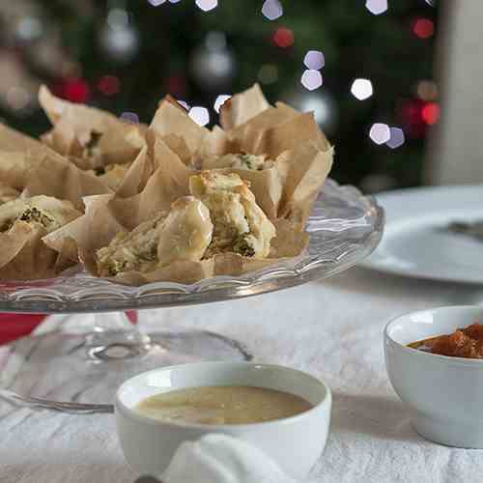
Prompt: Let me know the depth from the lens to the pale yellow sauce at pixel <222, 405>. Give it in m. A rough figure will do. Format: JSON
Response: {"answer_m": 0.68}

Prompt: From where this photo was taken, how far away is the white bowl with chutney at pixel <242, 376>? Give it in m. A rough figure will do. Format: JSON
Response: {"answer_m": 0.70}

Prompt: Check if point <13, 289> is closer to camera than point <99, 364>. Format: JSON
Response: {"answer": true}

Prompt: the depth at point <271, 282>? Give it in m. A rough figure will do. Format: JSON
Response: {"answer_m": 0.73}

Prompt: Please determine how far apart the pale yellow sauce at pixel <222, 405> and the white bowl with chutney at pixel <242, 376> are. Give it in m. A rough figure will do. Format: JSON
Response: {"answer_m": 0.03}

